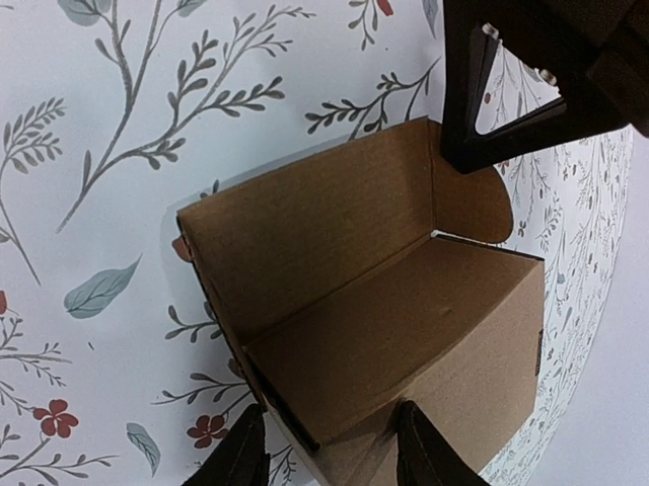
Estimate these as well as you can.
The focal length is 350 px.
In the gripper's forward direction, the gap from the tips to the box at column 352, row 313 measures four centimetres.
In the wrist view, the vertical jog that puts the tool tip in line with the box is one centimetre up.
